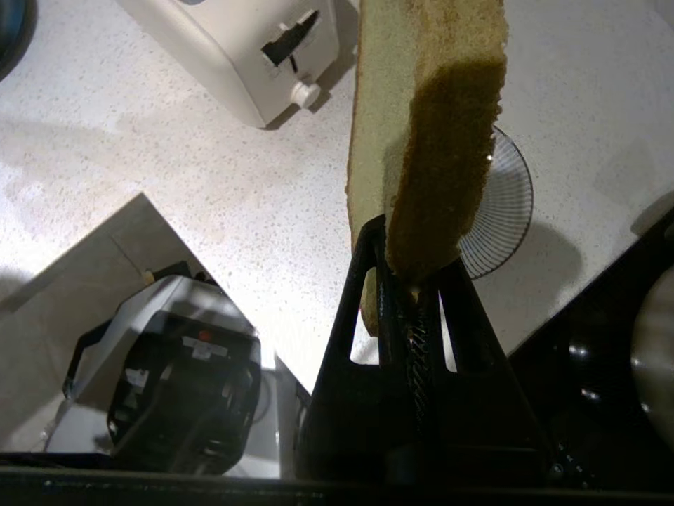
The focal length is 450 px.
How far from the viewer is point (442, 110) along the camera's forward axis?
0.068m

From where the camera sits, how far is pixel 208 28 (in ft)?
1.136

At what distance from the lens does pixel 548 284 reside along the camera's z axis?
0.486 metres

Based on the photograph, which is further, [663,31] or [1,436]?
[1,436]

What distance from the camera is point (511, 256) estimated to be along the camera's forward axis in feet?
1.606

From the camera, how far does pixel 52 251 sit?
1.634ft

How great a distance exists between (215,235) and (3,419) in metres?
1.242

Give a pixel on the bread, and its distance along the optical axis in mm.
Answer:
(427,141), 70 mm

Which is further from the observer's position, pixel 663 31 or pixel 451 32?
pixel 663 31

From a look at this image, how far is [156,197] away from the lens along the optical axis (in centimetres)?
50.1

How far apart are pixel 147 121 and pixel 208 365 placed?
0.728 meters

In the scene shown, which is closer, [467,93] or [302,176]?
[467,93]

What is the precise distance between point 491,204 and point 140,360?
0.951 metres

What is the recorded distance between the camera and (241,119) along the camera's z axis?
1.567 feet

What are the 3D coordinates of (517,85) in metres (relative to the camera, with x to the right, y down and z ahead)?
(0.206, -0.191, 0.504)

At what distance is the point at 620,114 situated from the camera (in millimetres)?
500

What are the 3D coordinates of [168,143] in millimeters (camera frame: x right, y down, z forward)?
(-186, -121, 506)

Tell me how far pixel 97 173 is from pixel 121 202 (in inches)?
1.67
